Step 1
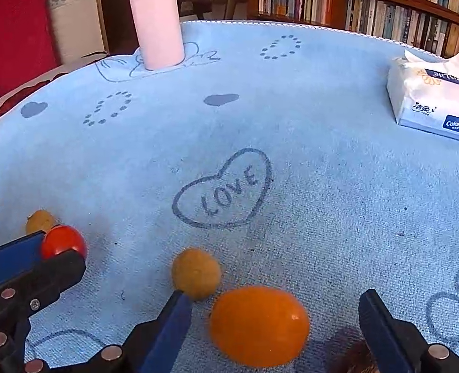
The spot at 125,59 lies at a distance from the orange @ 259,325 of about 43 cm.
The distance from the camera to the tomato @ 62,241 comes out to 13 cm.
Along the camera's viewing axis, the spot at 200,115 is 27 cm out.
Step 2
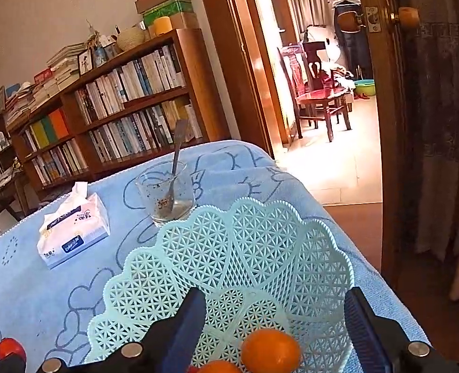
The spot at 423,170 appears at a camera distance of 82 cm.
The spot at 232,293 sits 25 cm from the camera.
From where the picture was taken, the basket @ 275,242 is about 24 cm away.
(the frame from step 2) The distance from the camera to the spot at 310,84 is 284 cm.
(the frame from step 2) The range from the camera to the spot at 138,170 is 55 cm.
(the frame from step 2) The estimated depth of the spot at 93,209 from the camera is 42 cm.
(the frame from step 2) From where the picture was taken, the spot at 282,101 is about 249 cm away.
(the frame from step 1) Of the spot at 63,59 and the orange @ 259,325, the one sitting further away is the spot at 63,59.
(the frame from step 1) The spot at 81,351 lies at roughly 13 cm from the camera.
